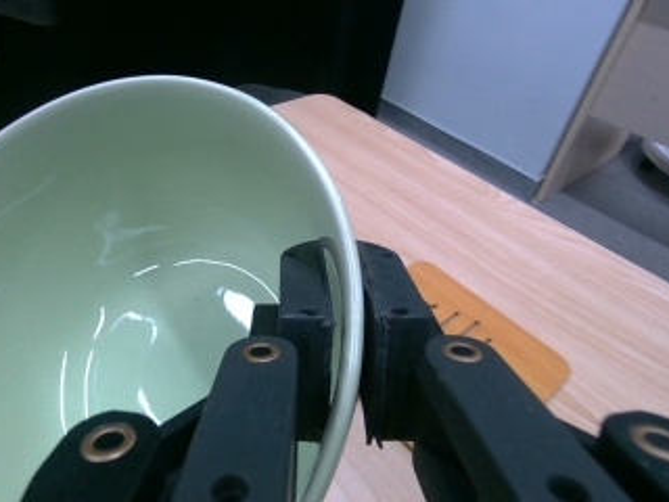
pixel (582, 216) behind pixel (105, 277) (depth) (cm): 139.0
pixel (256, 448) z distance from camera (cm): 5.1
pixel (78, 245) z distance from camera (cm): 16.5
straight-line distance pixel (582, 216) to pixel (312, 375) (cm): 170.0
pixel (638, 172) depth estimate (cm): 181.8
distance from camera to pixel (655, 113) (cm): 128.2
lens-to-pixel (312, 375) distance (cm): 7.6
